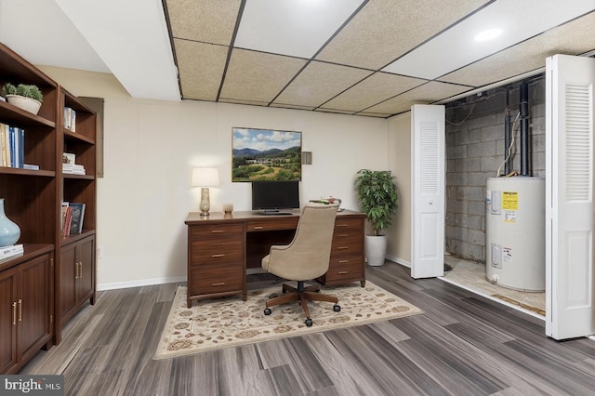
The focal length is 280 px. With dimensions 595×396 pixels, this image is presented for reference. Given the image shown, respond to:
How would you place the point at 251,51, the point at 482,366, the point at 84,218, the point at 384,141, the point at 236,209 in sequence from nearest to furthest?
the point at 482,366, the point at 251,51, the point at 84,218, the point at 236,209, the point at 384,141

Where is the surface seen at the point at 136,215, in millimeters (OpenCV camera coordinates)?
(-1972, 210, 3426)

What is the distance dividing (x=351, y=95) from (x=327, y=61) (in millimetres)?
1024

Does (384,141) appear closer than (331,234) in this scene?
No

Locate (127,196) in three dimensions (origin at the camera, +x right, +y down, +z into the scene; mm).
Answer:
(-2054, -17, 3393)

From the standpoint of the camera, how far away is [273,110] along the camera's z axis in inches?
157

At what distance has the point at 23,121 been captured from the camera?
1976 mm

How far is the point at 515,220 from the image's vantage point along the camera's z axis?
3201 millimetres

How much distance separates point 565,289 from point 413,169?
1936mm

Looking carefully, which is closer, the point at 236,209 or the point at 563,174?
the point at 563,174

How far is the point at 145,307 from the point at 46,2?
2.67 metres

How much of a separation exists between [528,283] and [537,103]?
2151 mm

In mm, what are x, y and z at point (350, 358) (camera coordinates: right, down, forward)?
(376, 1149, 2008)

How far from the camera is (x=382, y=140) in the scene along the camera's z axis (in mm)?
4617

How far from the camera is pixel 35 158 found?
6.91 ft

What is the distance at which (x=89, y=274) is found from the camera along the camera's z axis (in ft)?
9.30

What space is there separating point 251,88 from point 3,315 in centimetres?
275

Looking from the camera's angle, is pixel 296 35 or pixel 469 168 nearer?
pixel 296 35

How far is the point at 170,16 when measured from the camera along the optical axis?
1823mm

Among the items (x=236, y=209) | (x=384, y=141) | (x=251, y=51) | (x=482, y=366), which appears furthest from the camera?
(x=384, y=141)

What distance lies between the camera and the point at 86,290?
109 inches

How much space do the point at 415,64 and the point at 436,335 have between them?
237 centimetres

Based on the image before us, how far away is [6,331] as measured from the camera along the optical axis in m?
1.61
